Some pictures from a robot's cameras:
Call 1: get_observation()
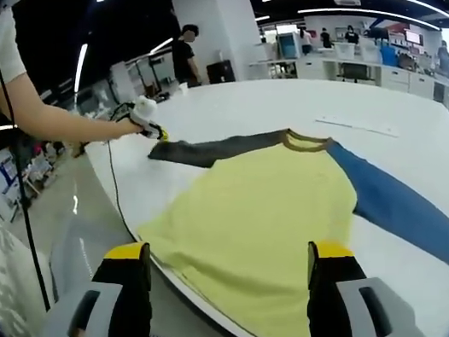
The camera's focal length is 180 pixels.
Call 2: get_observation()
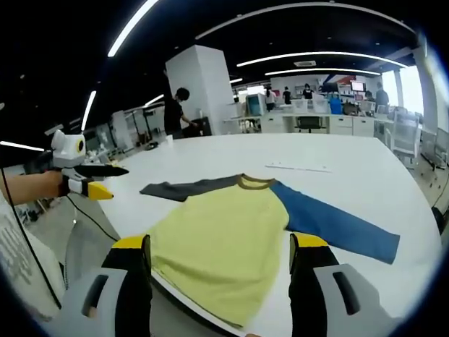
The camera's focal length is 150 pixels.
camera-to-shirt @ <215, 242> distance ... 12.7 inches
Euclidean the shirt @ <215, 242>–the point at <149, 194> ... 16.7 inches
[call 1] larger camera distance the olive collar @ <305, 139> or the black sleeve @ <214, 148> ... the black sleeve
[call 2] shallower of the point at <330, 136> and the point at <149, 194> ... the point at <149, 194>
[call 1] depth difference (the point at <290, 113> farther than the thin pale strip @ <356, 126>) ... 6.5 inches
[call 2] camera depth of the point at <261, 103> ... 90.6 inches
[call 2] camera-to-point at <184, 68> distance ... 108.9 inches
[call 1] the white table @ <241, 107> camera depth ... 30.5 inches
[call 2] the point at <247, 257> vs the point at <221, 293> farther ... the point at <247, 257>
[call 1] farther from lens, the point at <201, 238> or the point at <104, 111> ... the point at <104, 111>
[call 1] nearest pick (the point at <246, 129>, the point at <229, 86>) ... the point at <246, 129>
